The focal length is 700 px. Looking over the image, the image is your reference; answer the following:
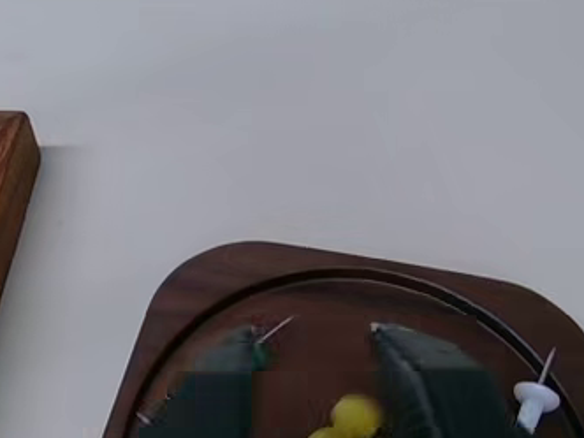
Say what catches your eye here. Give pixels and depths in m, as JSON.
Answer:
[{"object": "tray", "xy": [197, 306], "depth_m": 0.145}]

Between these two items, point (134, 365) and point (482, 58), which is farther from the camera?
point (482, 58)

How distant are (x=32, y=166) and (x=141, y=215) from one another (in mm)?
31

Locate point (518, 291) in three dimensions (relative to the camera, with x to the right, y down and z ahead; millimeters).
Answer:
(48, 16, 151)

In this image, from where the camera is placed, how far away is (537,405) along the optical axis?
0.13 metres

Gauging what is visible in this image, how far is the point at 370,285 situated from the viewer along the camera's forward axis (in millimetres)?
151

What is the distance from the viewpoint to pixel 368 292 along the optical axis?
150 millimetres

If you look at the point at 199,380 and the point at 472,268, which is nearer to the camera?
the point at 199,380

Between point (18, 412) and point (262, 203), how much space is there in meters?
0.08

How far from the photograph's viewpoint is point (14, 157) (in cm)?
16.4

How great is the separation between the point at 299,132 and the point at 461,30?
75mm

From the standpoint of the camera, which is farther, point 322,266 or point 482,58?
point 482,58

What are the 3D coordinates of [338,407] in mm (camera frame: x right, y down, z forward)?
(9, 36, 129)

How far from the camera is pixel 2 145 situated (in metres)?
0.16

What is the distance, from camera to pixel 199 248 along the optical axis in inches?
6.64

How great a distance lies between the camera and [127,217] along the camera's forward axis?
0.17 metres

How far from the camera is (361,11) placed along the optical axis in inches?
9.49

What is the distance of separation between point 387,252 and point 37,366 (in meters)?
0.09
